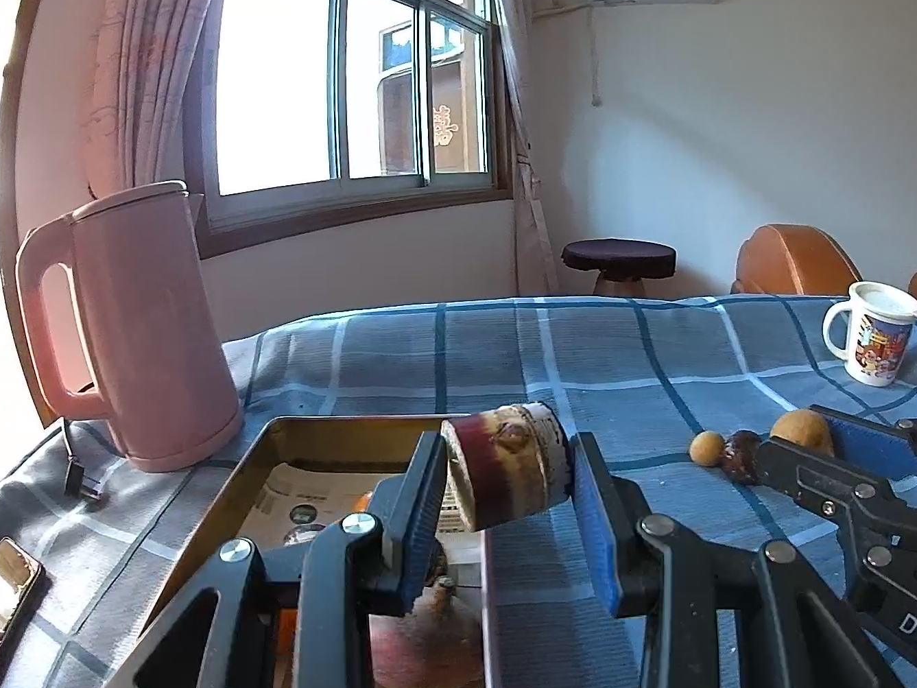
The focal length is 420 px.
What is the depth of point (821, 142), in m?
1.77
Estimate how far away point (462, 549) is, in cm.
21.6
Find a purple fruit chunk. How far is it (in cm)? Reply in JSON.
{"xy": [508, 474], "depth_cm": 10.5}
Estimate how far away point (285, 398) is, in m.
0.36
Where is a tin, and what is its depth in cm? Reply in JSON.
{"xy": [335, 431], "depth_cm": 26.8}
